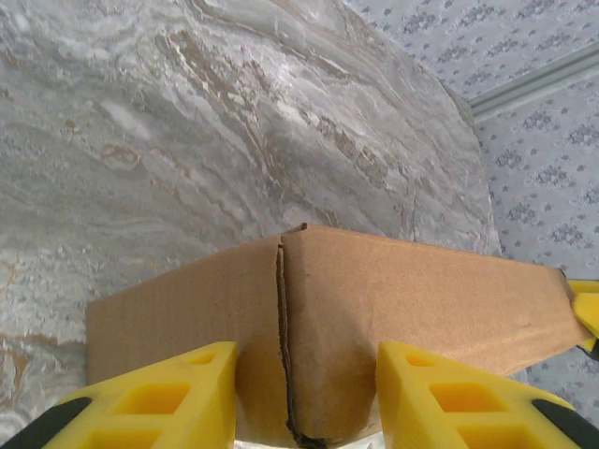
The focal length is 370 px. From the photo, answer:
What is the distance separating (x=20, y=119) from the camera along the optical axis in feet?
0.628

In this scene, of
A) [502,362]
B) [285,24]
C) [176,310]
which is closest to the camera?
[176,310]

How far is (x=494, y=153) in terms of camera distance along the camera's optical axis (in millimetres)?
773

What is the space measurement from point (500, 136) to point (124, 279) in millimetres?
792

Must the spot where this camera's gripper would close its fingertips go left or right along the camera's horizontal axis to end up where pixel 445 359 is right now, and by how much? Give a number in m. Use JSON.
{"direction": "right", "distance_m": 0.029}

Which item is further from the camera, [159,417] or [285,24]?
[285,24]

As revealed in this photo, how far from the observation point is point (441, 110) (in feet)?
2.053

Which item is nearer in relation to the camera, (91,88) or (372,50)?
(91,88)

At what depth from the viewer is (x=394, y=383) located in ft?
0.247

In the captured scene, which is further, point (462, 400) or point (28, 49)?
point (28, 49)

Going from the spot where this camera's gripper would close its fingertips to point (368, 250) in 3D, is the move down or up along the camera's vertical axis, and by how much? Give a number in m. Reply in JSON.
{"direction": "up", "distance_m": 0.028}

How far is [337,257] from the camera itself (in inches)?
3.86

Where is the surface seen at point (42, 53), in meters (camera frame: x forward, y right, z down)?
(0.206, -0.148, -0.097)

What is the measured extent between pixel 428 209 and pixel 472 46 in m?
0.322

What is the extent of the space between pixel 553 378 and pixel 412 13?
0.664 metres

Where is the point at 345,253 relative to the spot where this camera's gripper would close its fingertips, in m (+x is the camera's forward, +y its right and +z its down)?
(0.008, 0.010, -0.027)

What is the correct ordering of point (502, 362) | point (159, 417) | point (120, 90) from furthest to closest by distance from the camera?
point (120, 90) → point (502, 362) → point (159, 417)

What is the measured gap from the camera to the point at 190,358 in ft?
0.261

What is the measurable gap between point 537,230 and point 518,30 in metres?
0.357

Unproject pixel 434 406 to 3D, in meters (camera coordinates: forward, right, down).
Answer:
(0.061, 0.022, 0.030)

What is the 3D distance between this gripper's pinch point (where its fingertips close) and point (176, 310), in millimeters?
54

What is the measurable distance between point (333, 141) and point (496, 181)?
529 millimetres

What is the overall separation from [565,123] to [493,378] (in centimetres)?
80.0

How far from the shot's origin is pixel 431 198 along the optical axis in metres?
0.521

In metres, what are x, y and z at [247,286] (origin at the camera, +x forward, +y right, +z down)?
(0.097, -0.015, 0.016)

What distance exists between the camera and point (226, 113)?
29.1 cm

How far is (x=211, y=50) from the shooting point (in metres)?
0.295
